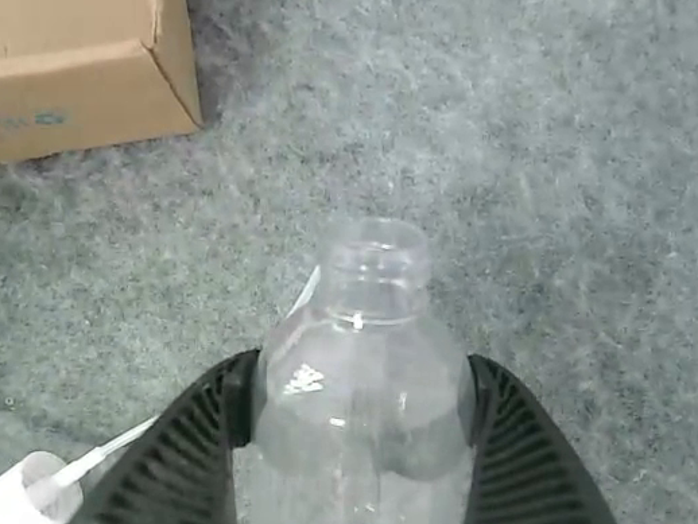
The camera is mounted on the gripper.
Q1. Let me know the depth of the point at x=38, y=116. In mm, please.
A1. Approximately 192 mm.

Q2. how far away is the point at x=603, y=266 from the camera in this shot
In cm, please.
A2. Approximately 21.1 cm.

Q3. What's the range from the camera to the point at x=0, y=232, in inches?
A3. Approximately 8.7 in.

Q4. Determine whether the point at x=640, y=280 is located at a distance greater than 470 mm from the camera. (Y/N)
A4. N.

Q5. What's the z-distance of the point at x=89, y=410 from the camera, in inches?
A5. Approximately 8.1 in.

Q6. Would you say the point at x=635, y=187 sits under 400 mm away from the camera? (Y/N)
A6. Y.

